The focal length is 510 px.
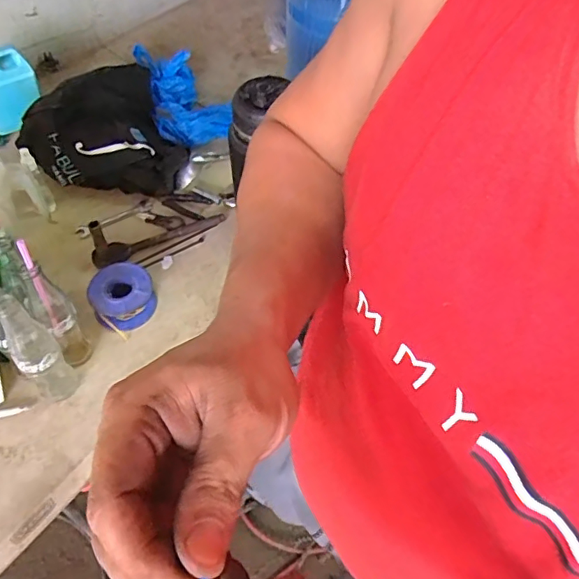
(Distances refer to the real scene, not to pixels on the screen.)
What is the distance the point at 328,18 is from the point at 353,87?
68.7cm

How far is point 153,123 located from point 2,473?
70.2 centimetres

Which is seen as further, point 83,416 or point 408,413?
point 83,416

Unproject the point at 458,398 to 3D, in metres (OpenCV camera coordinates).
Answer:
(0.087, 0.056, 0.270)

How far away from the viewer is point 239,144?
0.785 metres

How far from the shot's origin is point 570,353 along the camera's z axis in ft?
0.695

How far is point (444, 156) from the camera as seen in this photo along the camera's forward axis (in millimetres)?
235

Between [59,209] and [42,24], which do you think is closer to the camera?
[59,209]

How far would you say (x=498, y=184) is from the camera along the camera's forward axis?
21.8 centimetres

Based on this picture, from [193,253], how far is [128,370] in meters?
0.248

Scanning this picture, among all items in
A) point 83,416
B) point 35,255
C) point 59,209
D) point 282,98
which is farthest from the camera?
point 59,209

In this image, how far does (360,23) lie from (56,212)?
800 mm

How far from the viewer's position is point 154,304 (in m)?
0.848

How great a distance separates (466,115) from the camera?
225mm

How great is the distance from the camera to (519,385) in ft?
0.765

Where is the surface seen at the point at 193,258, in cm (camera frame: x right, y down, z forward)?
(-17.4, -5.7, 91.9)

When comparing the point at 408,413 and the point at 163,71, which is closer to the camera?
the point at 408,413

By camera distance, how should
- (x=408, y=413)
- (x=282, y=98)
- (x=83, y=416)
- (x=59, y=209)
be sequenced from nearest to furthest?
1. (x=408, y=413)
2. (x=282, y=98)
3. (x=83, y=416)
4. (x=59, y=209)

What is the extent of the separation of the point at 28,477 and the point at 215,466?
1.991 ft

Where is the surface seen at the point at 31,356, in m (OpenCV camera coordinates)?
(-0.335, 0.086, 0.662)

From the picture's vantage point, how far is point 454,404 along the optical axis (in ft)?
0.894

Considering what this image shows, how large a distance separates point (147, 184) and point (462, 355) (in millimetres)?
851

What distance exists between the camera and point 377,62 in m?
0.294
